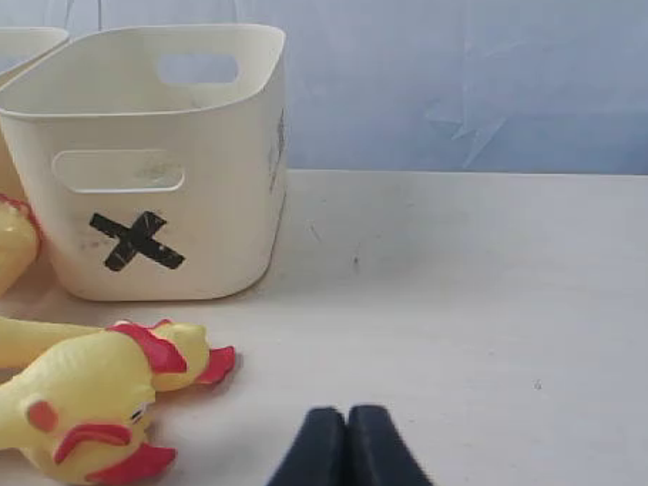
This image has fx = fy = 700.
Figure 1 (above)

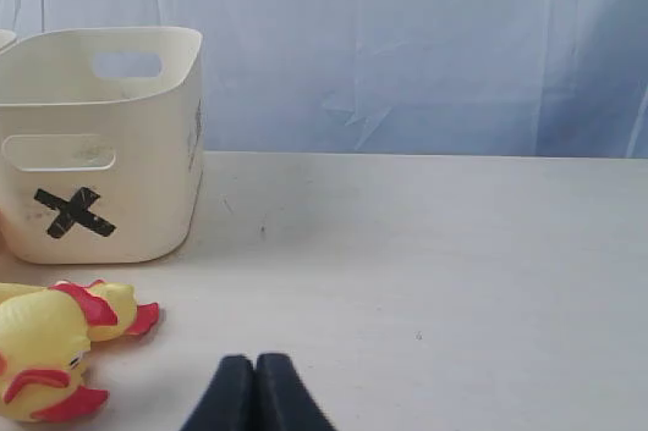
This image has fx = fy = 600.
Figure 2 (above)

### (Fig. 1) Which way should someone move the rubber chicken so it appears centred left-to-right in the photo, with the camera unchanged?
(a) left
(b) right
b

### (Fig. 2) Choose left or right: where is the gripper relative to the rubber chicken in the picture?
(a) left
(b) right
b

